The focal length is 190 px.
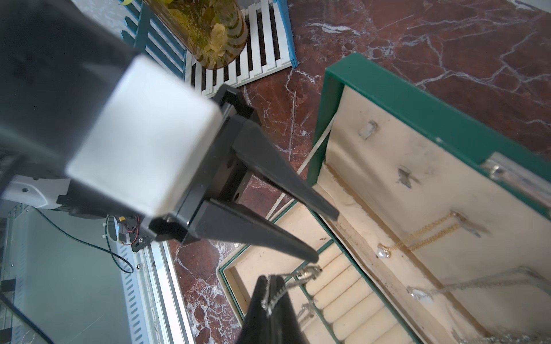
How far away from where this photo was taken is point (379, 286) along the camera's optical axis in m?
0.208

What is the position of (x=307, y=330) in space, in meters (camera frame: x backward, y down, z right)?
(-0.232, 0.176, 0.046)

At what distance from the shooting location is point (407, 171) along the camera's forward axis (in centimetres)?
14.3

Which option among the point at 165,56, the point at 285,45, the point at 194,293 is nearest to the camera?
the point at 194,293

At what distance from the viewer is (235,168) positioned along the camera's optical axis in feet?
0.500

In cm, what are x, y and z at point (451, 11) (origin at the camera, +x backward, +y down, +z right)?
(-32.4, -25.4, 30.6)

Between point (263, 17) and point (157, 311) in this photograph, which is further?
point (263, 17)

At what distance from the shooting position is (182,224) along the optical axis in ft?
0.369

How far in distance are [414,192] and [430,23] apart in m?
0.354

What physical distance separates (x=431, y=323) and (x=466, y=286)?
0.072m

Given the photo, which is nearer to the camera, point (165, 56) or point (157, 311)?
point (157, 311)

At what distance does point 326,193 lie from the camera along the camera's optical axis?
0.878 feet

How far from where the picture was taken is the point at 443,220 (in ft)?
0.447

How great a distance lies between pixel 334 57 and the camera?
0.381 metres

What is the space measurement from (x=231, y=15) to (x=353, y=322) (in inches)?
20.96

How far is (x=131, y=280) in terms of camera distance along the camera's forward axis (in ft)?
1.314

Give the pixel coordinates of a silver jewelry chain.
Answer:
(298, 275)

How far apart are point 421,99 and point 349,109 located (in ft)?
0.177
